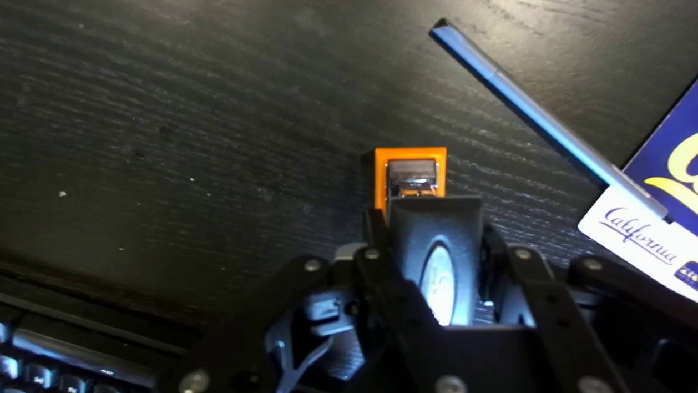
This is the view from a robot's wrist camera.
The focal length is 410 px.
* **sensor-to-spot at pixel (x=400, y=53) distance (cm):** 20.5
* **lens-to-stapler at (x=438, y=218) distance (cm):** 13.3
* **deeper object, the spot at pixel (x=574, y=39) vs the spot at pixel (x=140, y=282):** spot at pixel (x=140, y=282)
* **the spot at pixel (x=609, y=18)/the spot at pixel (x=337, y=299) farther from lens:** spot at pixel (x=609, y=18)
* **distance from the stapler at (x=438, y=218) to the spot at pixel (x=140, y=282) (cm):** 19.8
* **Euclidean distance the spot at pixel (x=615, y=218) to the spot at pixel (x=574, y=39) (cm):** 9.8
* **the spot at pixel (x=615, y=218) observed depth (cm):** 21.9
